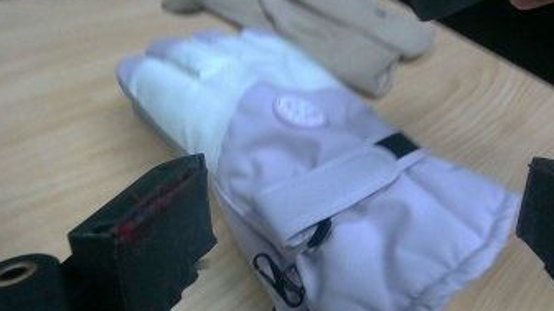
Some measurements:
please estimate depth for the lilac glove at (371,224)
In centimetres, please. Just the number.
15
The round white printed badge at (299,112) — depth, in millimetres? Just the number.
183
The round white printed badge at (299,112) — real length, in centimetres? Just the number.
3
